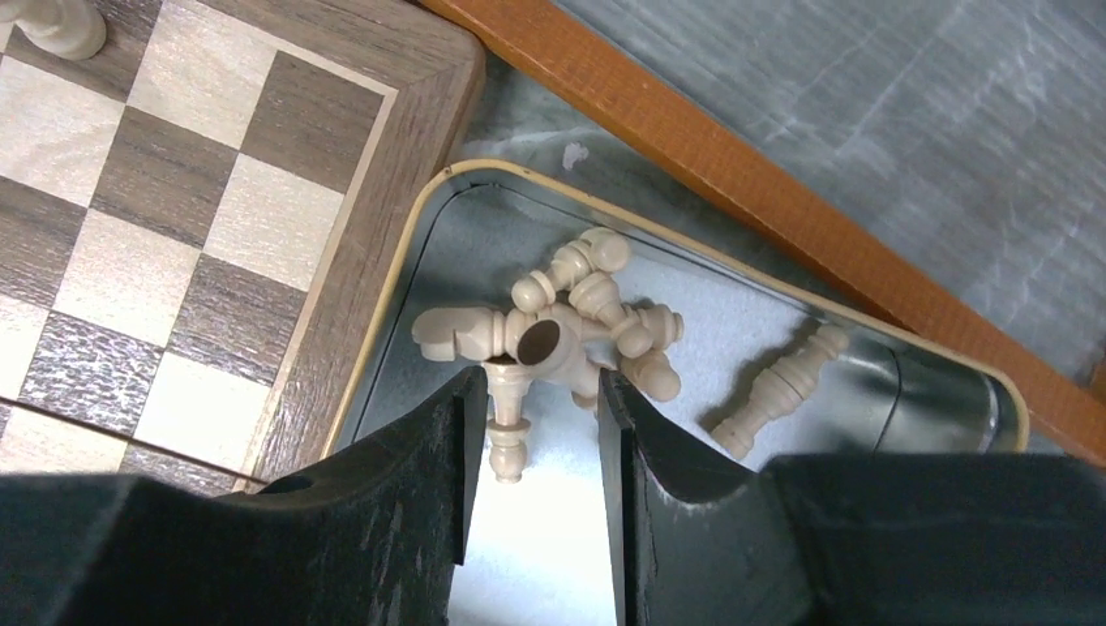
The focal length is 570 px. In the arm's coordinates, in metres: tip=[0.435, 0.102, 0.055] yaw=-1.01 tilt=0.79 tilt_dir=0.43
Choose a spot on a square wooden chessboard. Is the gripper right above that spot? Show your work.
Square wooden chessboard: at (221, 155)
Going straight down, the gripper lands at: (536, 369)
Offset right in the picture: about -0.087 m
Offset up in the picture: about 0.061 m
Picture right, in the arm's axes = (cos(yaw), sin(yaw)) = (cos(-1.01), sin(-1.01)) = (0.532, -0.847)
Picture up, in the arm's axes = (-sin(yaw), cos(yaw)) = (0.847, 0.532)
Move = offset right * picture right + offset up * picture up = -0.087 * (0.532, -0.847) + 0.061 * (0.847, 0.532) = (0.005, 0.106) m
New position = tip + move = (0.435, 0.102) + (0.005, 0.106) = (0.440, 0.208) m
Length of the move = sqrt(0.005^2 + 0.106^2) = 0.106 m
Lined up (within 0.02 m)? 0.106 >= 0.02, so no
